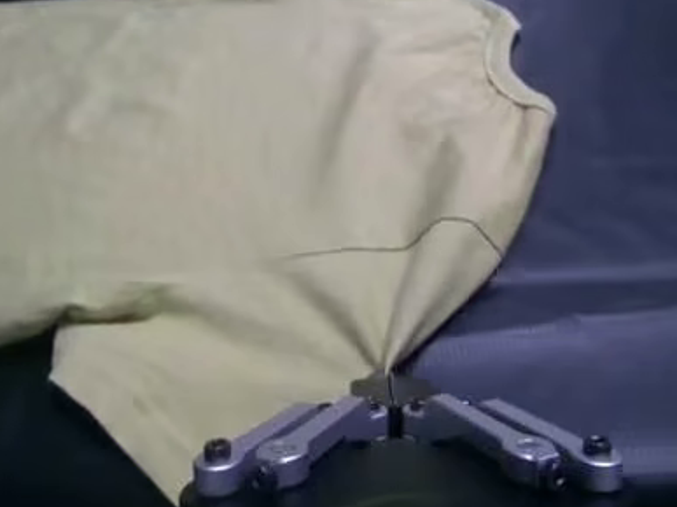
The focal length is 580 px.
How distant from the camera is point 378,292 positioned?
0.271m

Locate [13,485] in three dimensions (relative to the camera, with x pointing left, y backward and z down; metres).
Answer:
(0.129, -0.232, 0.092)

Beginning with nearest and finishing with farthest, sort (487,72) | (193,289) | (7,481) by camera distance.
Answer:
(7,481), (193,289), (487,72)

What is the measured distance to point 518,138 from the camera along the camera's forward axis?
341mm

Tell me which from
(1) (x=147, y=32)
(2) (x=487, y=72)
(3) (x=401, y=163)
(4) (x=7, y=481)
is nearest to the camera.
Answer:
(4) (x=7, y=481)

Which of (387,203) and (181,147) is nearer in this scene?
(387,203)

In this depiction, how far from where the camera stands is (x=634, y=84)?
37.7cm

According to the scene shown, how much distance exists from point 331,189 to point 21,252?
0.172m

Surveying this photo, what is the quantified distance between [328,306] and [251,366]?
4.4 cm

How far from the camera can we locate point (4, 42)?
1.660 ft

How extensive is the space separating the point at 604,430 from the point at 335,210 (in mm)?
170

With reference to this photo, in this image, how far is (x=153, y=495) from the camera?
222 mm

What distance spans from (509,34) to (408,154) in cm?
17.0

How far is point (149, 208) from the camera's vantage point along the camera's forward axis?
333 mm

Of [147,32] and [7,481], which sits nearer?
[7,481]

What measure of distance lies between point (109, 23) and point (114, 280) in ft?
1.052

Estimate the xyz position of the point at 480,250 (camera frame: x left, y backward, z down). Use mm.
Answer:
(-70, -282, -1)

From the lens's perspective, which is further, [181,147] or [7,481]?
[181,147]

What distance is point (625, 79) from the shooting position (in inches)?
15.09

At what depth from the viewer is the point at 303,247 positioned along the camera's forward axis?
0.972ft

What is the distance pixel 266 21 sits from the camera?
483mm

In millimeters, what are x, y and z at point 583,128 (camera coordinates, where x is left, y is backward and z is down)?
(-152, -350, -78)

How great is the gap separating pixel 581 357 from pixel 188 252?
198 mm
